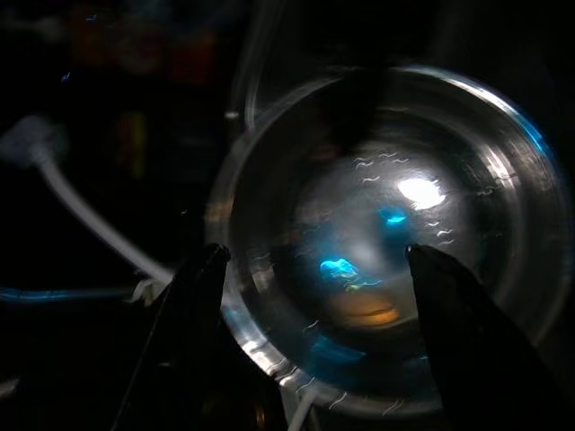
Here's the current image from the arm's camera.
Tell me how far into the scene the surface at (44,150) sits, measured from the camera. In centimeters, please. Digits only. 35.3
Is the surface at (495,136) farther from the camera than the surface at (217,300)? Yes
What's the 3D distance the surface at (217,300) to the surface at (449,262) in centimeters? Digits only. 6.3
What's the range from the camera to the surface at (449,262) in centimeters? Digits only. 9.1
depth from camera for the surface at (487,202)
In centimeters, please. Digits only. 20.1
